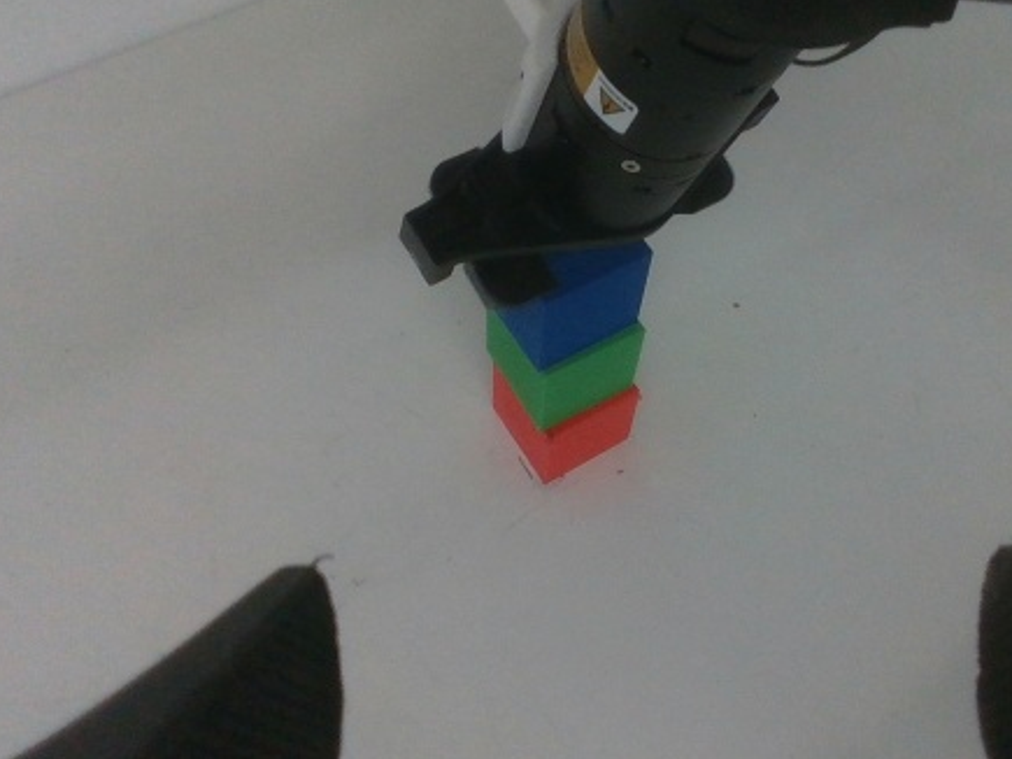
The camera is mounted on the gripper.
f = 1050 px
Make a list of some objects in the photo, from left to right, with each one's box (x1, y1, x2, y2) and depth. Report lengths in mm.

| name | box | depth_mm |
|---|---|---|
| green cube | [486, 312, 644, 431] | 450 |
| red cube | [493, 366, 640, 482] | 488 |

